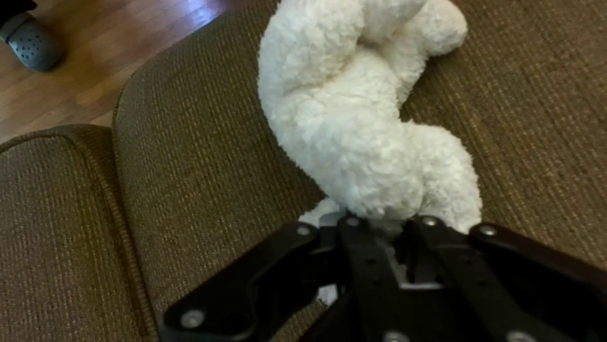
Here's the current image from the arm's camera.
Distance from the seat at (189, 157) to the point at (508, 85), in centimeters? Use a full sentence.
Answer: Going straight from the point at (508, 85) to the seat at (189, 157) covers 21.3 cm.
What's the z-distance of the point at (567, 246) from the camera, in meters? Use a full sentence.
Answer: The point at (567, 246) sits 0.187 m from the camera.
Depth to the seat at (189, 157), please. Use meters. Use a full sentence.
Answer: Along the camera's viewing axis, the seat at (189, 157) is 0.251 m out.
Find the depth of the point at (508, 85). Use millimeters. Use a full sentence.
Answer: Along the camera's viewing axis, the point at (508, 85) is 208 mm out.
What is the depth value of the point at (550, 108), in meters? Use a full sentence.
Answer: The estimated depth of the point at (550, 108) from the camera is 0.202 m.
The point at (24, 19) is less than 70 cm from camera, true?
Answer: Nope
